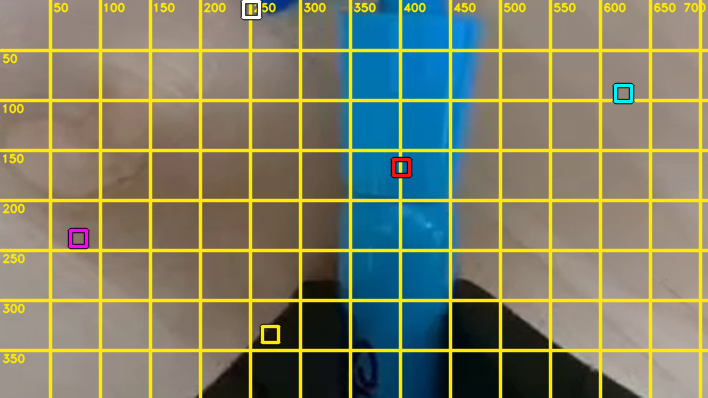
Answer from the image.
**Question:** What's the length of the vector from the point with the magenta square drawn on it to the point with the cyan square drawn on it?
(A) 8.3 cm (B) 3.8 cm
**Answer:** (A) 8.3 cm

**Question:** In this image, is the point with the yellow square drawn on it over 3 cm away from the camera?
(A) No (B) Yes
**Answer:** (B) Yes

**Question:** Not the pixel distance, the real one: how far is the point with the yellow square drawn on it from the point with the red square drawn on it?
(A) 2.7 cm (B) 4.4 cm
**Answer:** (A) 2.7 cm

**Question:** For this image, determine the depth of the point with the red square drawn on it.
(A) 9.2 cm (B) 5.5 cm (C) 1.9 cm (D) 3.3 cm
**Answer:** (A) 9.2 cm

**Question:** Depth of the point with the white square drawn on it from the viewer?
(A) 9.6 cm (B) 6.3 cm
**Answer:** (A) 9.6 cm

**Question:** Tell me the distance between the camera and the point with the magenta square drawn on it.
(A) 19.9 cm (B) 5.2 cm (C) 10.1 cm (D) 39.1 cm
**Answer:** (C) 10.1 cm

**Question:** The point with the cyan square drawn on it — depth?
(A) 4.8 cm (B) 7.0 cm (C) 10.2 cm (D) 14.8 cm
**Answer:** (C) 10.2 cm

